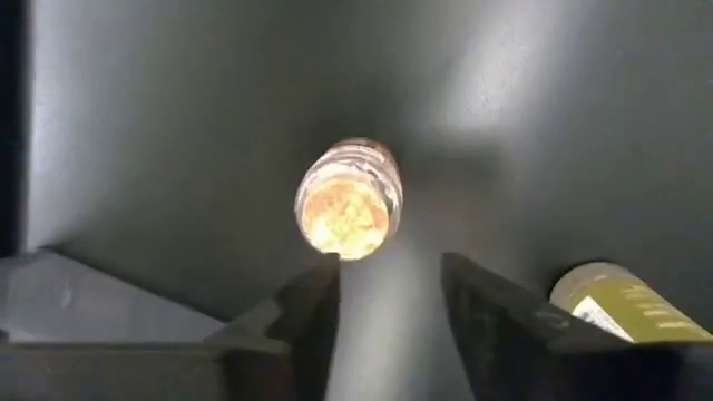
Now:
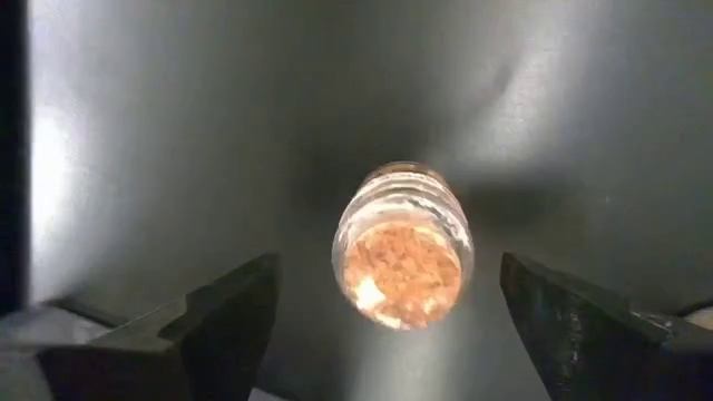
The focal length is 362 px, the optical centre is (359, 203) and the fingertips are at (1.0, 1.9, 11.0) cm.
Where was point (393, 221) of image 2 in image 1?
[341, 178]
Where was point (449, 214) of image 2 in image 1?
[384, 177]
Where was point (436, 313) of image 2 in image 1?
[369, 248]
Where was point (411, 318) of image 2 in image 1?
[350, 250]
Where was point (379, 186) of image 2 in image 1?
[334, 154]
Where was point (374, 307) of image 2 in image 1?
[324, 242]
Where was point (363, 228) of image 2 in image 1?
[319, 183]
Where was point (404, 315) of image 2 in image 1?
[345, 248]
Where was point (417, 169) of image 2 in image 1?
[366, 144]
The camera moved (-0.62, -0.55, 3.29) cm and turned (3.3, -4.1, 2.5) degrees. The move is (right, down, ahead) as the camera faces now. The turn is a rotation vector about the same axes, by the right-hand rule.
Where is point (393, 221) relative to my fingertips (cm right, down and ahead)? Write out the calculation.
In image 1: (341, 178)
Lens distortion: small
Corrected for the turn = (341, 178) rotated by (-3.3, 4.1, -2.5) degrees = (366, 199)
Disparity in x = 366 - 393 = -27 px
Pixels from centre = 366 - 359 = 7 px
Depth = (focal length * move right - pixels from centre * move ahead) / disparity = (362 * (-0.62) - 7 * 3.29) / (-27) = (-224.44 - 23.03) / (-27) = -247.47 / (-27) = 9.2 cm
Right of the camera = (x - centre x) * depth / focal length = (393 - 359) * 9.2 / 362 = 0.9 cm
Down from the camera = (y - centre y) * depth / focal length = (221 - 203) * 9.2 / 362 = 0.5 cm
From the fingertips = (right, down, depth) - fingertips = (0.9, 0.5, 9.2) - (1.0, 1.9, 11.0) = (-0.1, -1.4, -1.8) cm
Between the fingers? no
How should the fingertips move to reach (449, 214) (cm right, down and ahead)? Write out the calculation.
In image 1: (384, 177)
Lens distortion: small
Corrected for the turn = (384, 177) rotated by (-3.3, 4.1, -2.5) degrees = (409, 196)
Disparity in x = 409 - 449 = -40 px
Pixels from centre = 409 - 359 = 50 px
Depth = (focal length * move right - pixels from centre * move ahead) / disparity = (362 * (-0.62) - 50 * 3.29) / (-40) = (-224.44 - 164.5) / (-40) = -388.94 / (-40) = 9.7 cm
Right of the camera = (x - centre x) * depth / focal length = (449 - 359) * 9.7 / 362 = 2.4 cm
Down from the camera = (y - centre y) * depth / focal length = (214 - 203) * 9.7 / 362 = 0.3 cm
From the fingertips = (right, down, depth) - fingertips = (2.4, 0.3, 9.7) - (1.0, 1.9, 11.0) = (1.4, -1.6, -1.3) cm
Between the fingers? no
